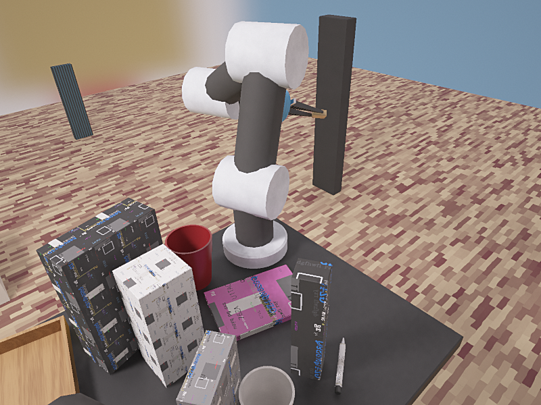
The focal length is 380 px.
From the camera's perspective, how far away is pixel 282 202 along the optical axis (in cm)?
75.5

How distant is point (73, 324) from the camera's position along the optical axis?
0.568 m

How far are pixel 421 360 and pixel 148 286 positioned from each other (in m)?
0.432

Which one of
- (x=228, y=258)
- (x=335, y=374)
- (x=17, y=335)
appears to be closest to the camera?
(x=335, y=374)

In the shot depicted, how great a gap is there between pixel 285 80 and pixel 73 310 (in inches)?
18.83

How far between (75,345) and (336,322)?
44.2cm

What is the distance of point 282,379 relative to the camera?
1.609 feet

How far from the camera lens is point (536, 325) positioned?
168.5 centimetres

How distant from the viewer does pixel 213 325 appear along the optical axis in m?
0.663

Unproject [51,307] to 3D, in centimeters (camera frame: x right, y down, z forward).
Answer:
(-105.8, 50.9, 184.5)

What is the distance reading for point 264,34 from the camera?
63.0 centimetres

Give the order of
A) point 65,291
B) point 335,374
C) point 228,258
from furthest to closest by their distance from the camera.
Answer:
point 228,258 > point 335,374 > point 65,291

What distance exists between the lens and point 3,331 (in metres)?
1.736

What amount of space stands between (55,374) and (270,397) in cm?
34.1

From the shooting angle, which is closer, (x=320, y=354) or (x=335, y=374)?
(x=320, y=354)

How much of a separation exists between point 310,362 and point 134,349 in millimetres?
286

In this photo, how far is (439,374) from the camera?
4.939ft

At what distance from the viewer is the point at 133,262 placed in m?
0.517

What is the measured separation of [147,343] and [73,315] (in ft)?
0.372

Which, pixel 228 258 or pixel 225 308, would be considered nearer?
pixel 225 308

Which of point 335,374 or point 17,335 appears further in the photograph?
point 17,335

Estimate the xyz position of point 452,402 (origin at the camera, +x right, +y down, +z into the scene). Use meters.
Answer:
(0.675, 0.742, 1.411)

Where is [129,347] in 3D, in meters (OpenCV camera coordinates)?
(-0.224, 0.231, 0.607)
